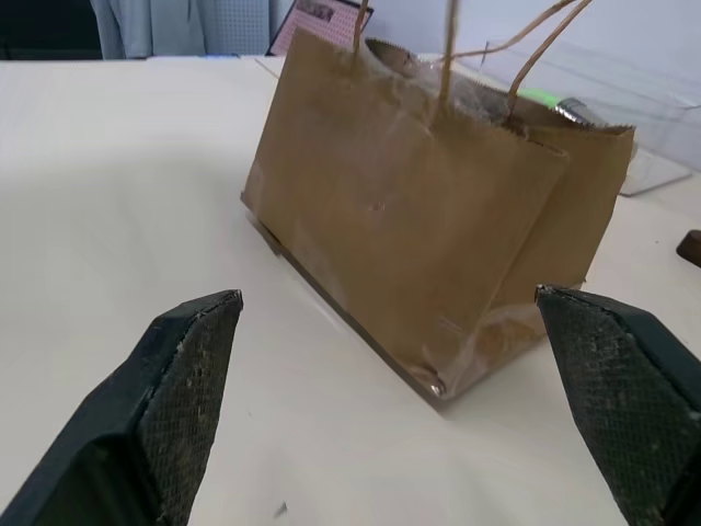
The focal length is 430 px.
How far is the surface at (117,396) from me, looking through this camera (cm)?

6.1 centimeters

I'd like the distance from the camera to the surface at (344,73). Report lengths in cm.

23.7 centimeters

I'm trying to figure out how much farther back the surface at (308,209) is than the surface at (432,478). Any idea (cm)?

7.9 centimeters

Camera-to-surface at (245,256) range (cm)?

29.6 centimeters

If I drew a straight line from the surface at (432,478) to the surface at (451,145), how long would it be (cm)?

14.8 centimeters

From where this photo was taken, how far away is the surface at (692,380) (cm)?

6.2 centimeters

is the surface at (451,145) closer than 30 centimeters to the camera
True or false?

true

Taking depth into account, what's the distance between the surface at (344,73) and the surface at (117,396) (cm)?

21.8 centimeters

